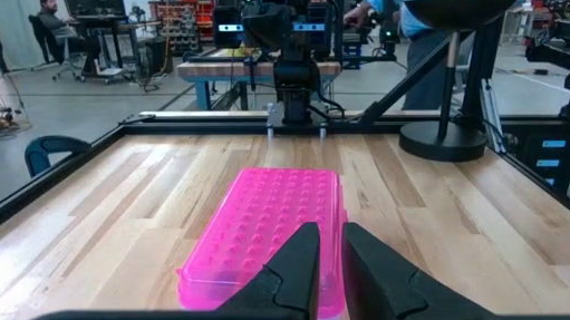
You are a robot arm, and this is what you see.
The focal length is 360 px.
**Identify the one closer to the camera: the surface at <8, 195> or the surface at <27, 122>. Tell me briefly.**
The closer one is the surface at <8, 195>.

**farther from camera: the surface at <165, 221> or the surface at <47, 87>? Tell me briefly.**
The surface at <47, 87> is farther.

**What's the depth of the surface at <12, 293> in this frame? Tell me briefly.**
0.34 metres, roughly.

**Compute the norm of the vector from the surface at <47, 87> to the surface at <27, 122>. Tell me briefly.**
approx 1.67 metres

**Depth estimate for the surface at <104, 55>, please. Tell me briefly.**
The surface at <104, 55> sits about 5.04 metres away.

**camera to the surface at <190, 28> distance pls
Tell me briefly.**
Somewhere near 4.86 metres.

